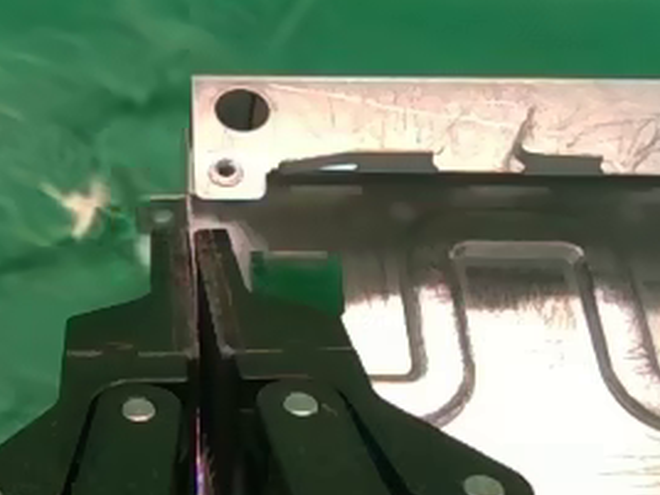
what is distance of point x=235, y=33 to the camera
I need it in cm.

Roughly 20.9 centimeters

Straight-line distance, point x=400, y=23 to point x=530, y=11 (cm)?

Roughly 2.7 centimeters

Which one is less deep in the scene, point x=373, y=217 or point x=400, y=23?

Point x=373, y=217

the depth at point x=530, y=11 (cm)?

Roughly 22.5 centimeters

What's the spatial distance between point x=373, y=217 and point x=235, y=33 (cm)?

Roughly 6.0 centimeters

